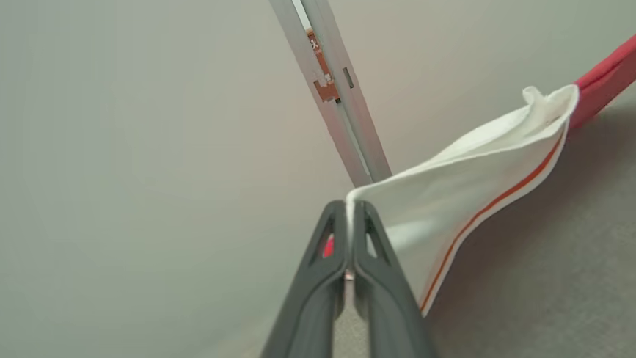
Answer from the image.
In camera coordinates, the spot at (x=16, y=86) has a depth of 47 centimetres.
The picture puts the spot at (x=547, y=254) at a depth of 26 centimetres.
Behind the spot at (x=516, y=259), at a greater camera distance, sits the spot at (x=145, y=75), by 24 centimetres.
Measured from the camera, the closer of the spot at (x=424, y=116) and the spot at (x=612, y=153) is the spot at (x=612, y=153).
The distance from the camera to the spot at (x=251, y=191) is 60 centimetres.
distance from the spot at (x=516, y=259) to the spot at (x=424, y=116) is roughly 43 centimetres
